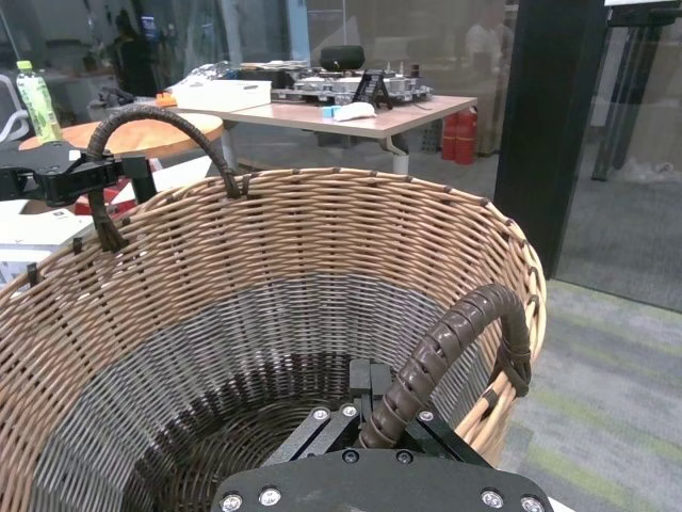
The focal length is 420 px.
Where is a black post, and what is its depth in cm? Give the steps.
Position in the image: (559, 32)
Edges: (504, 128), (582, 139)
Size in pixels = √((582 - 504)² + (139 - 128)²) = 79 px
True size ≈ 27.6 cm
Distance = focal length · true size / size in pixels = 420 · 27.6 / 79 = 146.7 cm
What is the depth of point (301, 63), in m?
1.946
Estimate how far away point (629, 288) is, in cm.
167.6
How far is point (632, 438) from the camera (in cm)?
110.6
